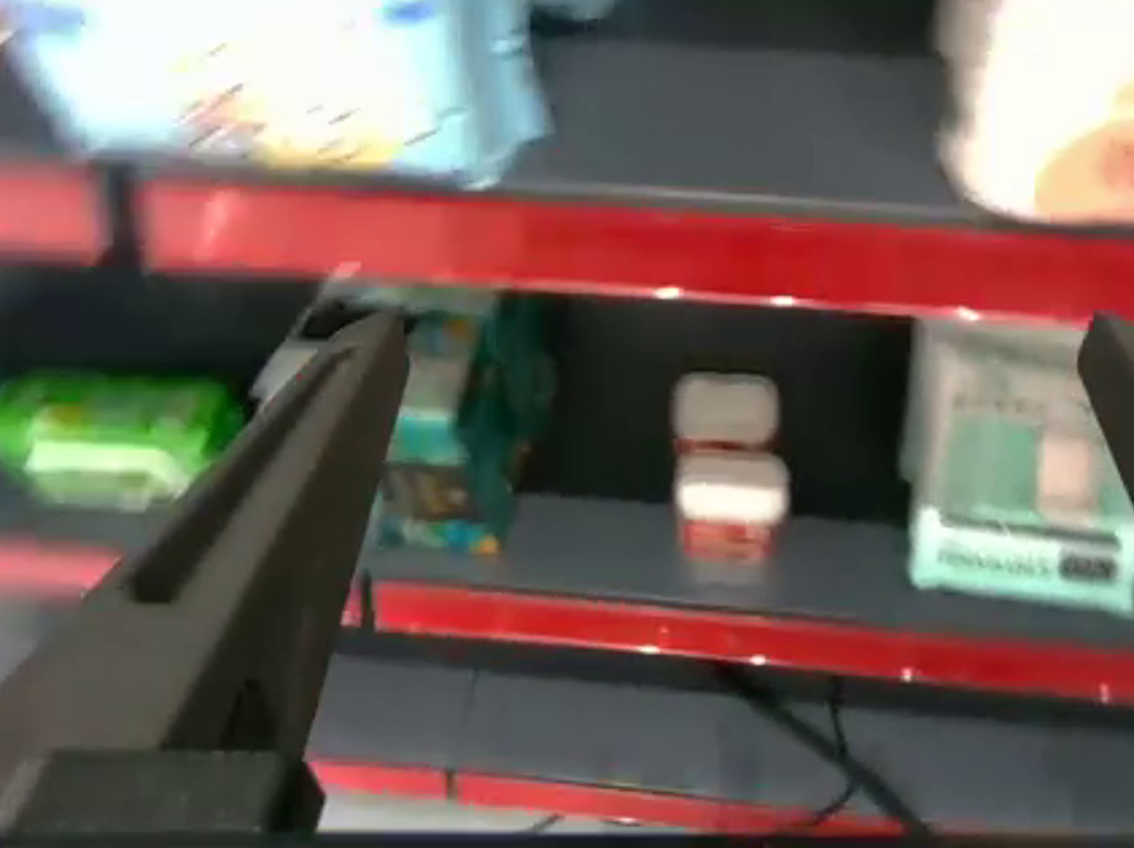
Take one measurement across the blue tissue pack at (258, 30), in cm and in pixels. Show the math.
True span ≈ 20.4 cm
Edge pixels: (18, 26), (527, 36)
Apparent span = √((527 − 18)² + (36 − 26)²) = 509 px
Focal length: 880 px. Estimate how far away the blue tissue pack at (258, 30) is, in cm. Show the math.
Depth = focal length × true span ÷ apparent span = 880 × 20.4 ÷ 509 = 35.3 cm
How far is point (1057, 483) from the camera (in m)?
0.691
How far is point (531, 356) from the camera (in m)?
0.740
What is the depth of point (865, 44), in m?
0.479
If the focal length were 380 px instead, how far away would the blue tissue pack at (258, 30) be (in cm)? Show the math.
Depth = focal length × true span ÷ apparent span = 380 × 20.4 ÷ 509 = 15.2 cm
